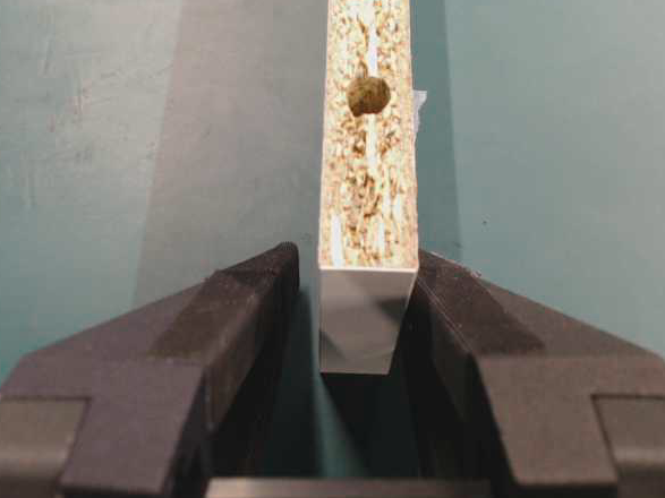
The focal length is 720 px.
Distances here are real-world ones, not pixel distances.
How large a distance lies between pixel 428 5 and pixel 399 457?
0.12 metres

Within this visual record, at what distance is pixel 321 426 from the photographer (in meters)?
0.14

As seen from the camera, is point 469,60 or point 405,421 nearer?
point 405,421

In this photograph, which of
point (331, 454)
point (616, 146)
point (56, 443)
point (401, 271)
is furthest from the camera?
point (616, 146)

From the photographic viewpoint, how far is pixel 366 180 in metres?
0.12

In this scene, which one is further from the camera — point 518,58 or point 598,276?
point 518,58

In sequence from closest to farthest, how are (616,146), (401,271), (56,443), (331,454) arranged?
(56,443)
(401,271)
(331,454)
(616,146)

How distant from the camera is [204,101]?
179 millimetres

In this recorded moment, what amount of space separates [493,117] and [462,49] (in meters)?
0.02

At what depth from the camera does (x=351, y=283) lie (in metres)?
0.12

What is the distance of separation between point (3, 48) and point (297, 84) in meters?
0.08

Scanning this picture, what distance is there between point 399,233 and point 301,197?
5.1cm

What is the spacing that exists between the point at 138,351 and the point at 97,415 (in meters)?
0.01

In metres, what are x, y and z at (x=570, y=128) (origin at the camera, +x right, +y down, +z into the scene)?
(0.059, -0.030, 0.178)

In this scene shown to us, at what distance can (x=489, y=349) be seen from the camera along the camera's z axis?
0.272 feet

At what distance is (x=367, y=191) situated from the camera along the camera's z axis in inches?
4.86

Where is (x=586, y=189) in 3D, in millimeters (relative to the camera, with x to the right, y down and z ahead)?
(60, -14, 171)

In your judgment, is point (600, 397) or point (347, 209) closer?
point (600, 397)

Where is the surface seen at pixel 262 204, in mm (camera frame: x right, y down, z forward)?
(-16, -10, 166)

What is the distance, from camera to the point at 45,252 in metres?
0.16

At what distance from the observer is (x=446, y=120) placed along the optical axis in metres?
0.18

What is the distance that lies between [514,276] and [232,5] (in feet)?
0.34

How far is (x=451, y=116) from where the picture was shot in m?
0.18
